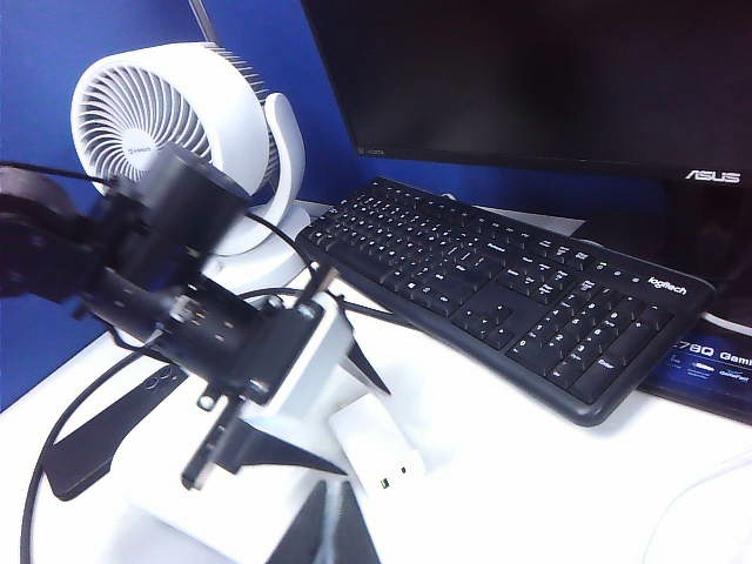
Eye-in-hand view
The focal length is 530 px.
State the lateral offset of the keyboard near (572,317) with respect to the gripper tips.
Should be 6.1 inches to the right.
What's the along-axis gap between the gripper tips and the keyboard?
The keyboard is 11.4 inches ahead.
